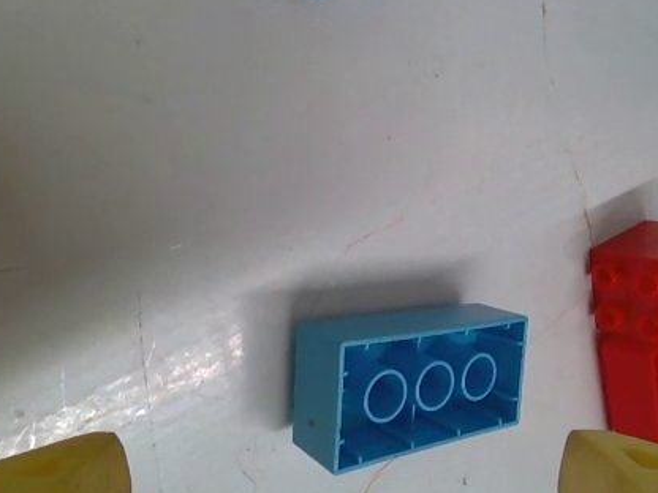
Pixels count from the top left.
**From this vantage point, how far off is the upturned blue lego near (412, 387) (millimeters)? Tell me briefly.**
I'd estimate 155mm.

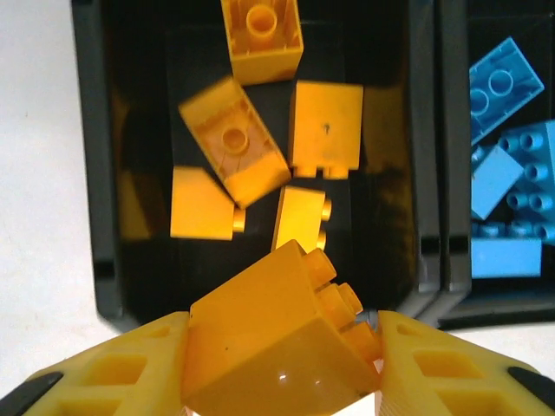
**From this vantage point, how far off is the yellow-orange lego near (277, 333) (millimeters)? Tell me briefly.**
I'd estimate 72mm.

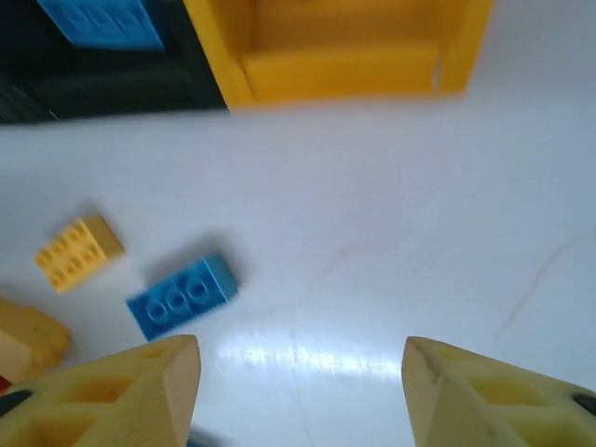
**From this vantage point, how far off is point (240, 316) (millimeters)? Tell me briefly.**
I'd estimate 243mm.

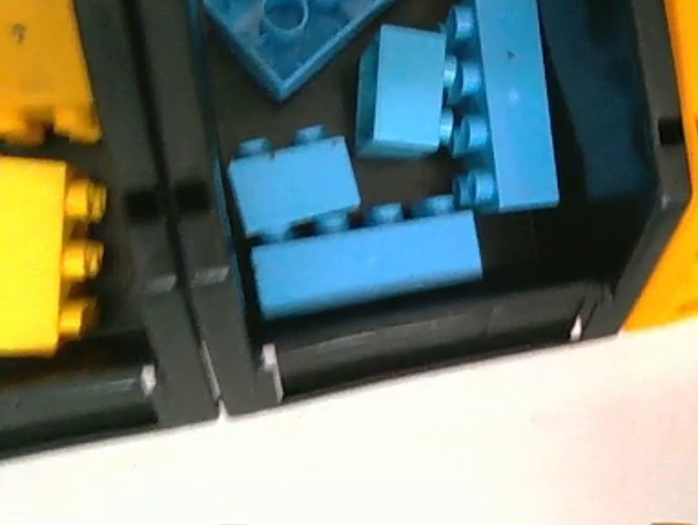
**From this vantage point, how far off is the black bin near (10, 409) (millimeters)? Tell me briefly.**
I'd estimate 181mm.

